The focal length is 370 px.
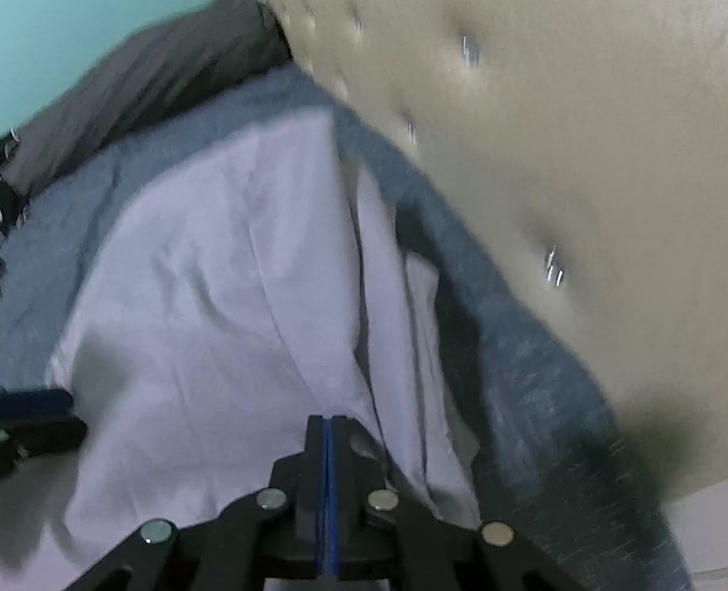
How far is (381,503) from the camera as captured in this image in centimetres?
7.2

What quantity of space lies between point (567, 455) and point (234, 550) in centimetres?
15.4

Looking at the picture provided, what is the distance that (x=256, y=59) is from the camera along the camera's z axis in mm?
623

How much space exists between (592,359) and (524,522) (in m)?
0.09

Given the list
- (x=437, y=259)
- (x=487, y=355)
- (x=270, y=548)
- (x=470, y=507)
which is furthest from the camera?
(x=437, y=259)

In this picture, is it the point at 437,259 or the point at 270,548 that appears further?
the point at 437,259

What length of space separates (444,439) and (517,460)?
6.9cm

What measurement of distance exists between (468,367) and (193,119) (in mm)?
688

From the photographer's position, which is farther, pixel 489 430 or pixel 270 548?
pixel 489 430

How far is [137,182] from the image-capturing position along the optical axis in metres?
0.49

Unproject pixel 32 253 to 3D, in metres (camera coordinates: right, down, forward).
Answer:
(-0.575, -0.095, 0.449)

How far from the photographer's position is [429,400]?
116 millimetres

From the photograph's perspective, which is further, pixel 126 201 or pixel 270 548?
pixel 126 201

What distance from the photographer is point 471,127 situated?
21.3 cm

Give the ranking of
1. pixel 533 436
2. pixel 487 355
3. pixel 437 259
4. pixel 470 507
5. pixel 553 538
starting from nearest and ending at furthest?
pixel 470 507 → pixel 553 538 → pixel 533 436 → pixel 487 355 → pixel 437 259

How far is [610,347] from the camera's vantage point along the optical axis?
15.4 centimetres

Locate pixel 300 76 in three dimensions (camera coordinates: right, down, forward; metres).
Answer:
(-0.105, -0.405, 0.583)

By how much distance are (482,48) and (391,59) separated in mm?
130

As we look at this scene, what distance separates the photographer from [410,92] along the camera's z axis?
268 millimetres

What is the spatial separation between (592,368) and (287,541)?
179 millimetres

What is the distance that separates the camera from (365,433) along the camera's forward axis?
4.32 inches

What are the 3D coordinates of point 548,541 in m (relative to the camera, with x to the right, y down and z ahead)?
(0.087, 0.107, 0.123)

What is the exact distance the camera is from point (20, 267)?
1.411ft
